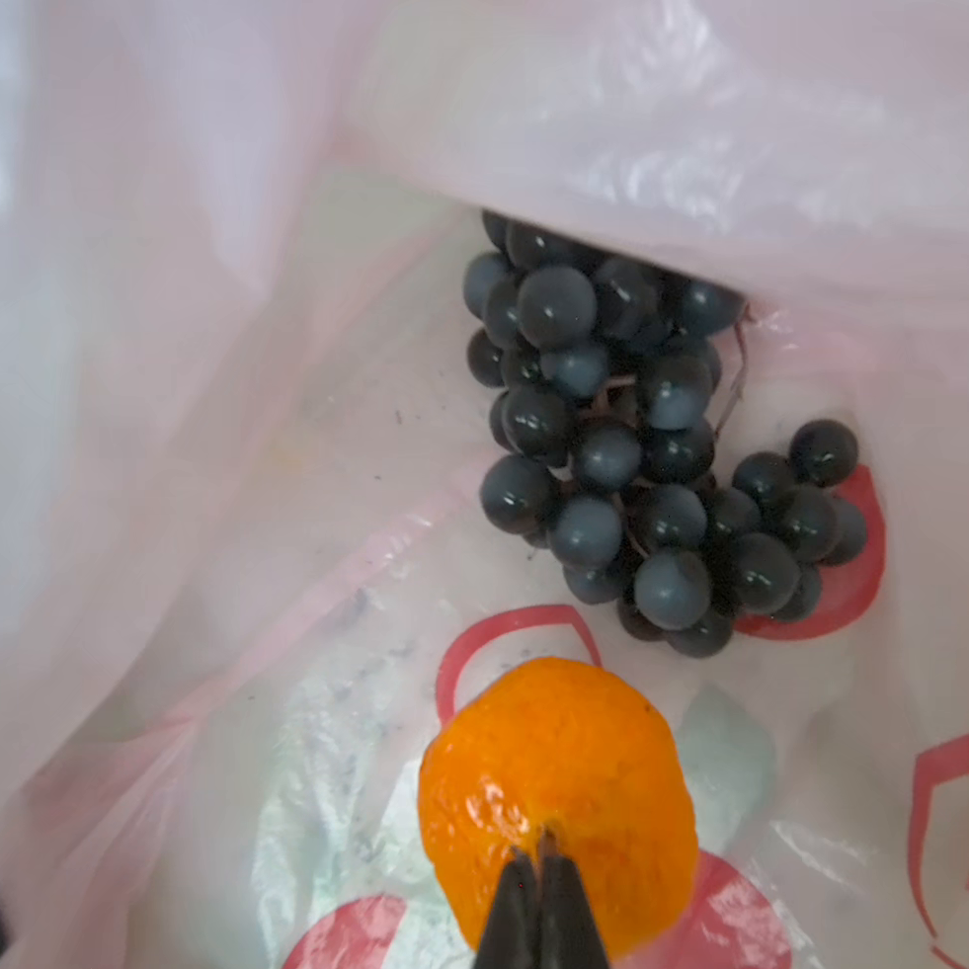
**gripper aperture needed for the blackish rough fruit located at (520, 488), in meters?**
0.017m

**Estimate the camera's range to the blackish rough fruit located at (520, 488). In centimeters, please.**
15.3cm

